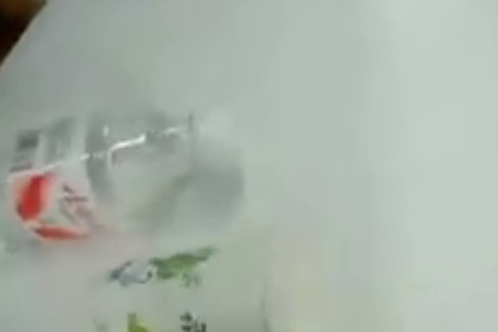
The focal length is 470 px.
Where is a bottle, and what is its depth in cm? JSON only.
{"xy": [84, 176], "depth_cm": 20.3}
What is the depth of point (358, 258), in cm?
19.1
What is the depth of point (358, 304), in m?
0.177
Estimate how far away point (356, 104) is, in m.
0.250
